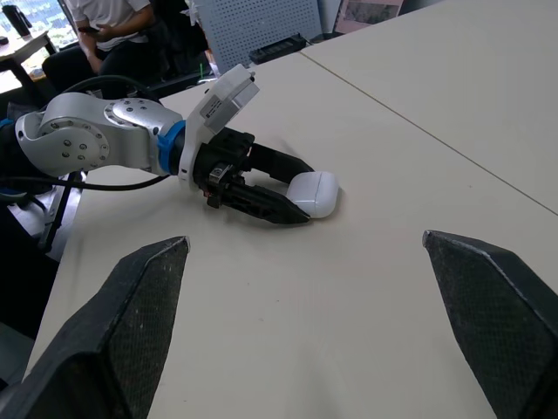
The point at (479, 361) — depth in centimeters? 7.5
Compared with the point at (120, 312), is the point at (462, 199) closer to the camera? No
What's the 3D distance the point at (164, 357) to the point at (280, 246) in centimeters? 21.2
Can you measure the point at (462, 199) to the point at (120, 312) in centimeters? 28.5
What's the distance between the point at (511, 185) and the point at (479, 361) in centimeters? 25.7
Find the distance between the point at (500, 275) and the camera. Report lengths in centimeters. 6.9
delta depth the point at (511, 185) vs the point at (164, 357) in centimeters? 19.8
I'd like the distance from the camera to the point at (280, 246). Report lengths in centimeters. 29.0
